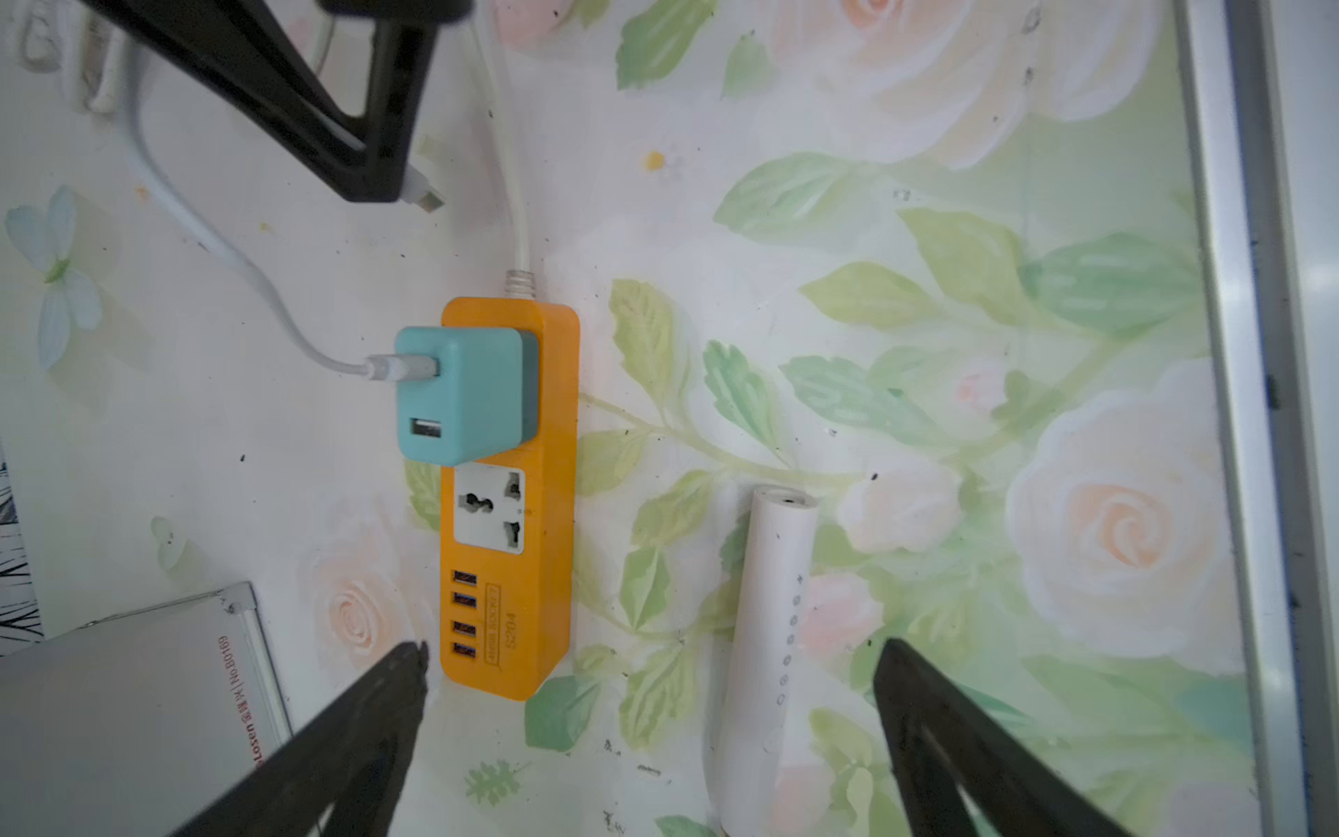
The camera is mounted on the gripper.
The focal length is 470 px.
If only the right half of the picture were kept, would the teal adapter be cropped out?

Yes

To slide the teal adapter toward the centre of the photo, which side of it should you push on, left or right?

Left

